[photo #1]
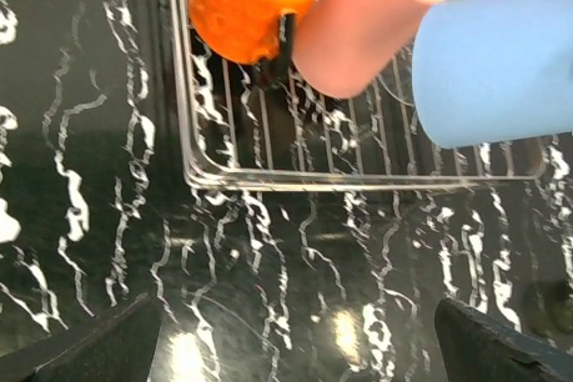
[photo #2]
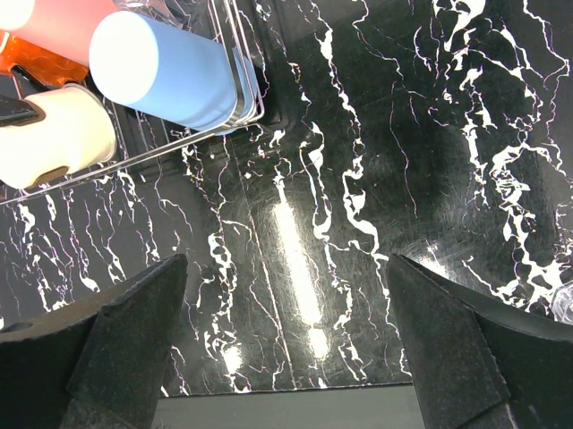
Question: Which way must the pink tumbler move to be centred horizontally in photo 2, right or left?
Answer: right

